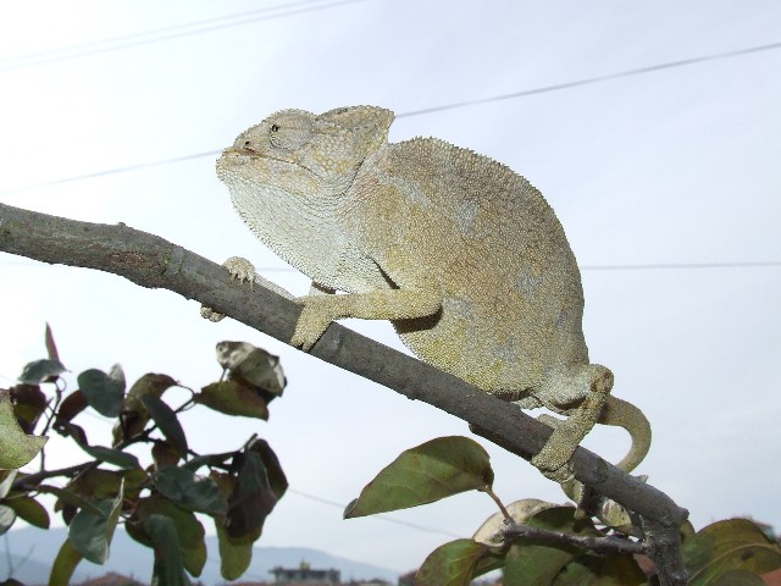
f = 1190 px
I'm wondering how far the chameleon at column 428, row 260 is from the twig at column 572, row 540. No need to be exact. 8 centimetres.
